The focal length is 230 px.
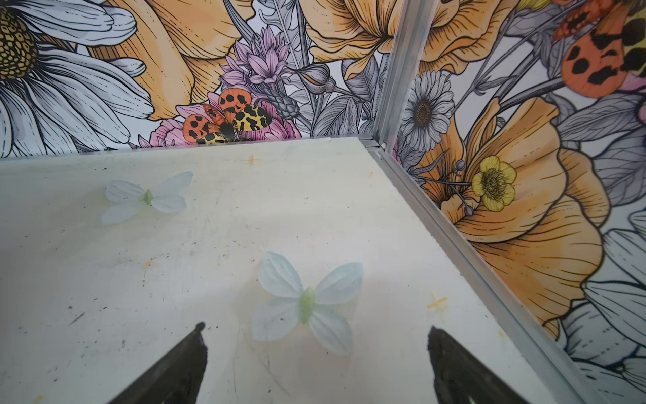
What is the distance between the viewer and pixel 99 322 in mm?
184

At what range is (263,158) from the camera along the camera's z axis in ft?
1.20

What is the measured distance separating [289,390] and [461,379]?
133mm

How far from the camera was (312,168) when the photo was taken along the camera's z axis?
355 millimetres

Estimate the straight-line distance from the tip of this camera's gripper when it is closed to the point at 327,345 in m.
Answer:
0.10

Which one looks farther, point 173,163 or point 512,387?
point 173,163

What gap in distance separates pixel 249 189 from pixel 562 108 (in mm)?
348

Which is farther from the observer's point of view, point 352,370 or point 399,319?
point 399,319

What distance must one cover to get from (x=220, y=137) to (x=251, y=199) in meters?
0.19

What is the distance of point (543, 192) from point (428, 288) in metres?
0.16

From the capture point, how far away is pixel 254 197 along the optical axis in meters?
0.30

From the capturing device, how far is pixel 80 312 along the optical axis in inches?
7.42

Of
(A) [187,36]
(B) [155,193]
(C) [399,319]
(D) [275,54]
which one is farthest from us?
(D) [275,54]

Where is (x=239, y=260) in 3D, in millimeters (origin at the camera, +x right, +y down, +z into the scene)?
(-79, 45, 233)

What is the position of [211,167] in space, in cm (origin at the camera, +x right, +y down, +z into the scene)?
(-15.8, -6.5, 33.9)

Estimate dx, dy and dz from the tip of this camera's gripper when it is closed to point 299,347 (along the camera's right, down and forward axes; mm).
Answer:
(-13, 50, 88)

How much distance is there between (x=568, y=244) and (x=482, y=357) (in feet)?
0.48

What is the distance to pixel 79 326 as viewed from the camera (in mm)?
181

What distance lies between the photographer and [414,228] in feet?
0.93

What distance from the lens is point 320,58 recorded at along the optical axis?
0.38 m

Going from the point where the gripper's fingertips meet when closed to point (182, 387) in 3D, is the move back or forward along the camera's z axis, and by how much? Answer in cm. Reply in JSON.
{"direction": "back", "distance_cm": 1.7}

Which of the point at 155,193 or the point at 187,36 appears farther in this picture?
the point at 187,36

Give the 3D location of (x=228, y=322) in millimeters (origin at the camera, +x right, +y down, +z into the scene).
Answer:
(-74, 85, 190)

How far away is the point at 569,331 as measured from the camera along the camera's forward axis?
232 millimetres

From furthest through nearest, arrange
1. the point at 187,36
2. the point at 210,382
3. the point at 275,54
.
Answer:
the point at 275,54
the point at 187,36
the point at 210,382

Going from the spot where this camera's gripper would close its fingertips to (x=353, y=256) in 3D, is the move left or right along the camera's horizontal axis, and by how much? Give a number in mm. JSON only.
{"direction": "right", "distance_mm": 41}

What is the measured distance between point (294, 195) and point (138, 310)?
196 mm
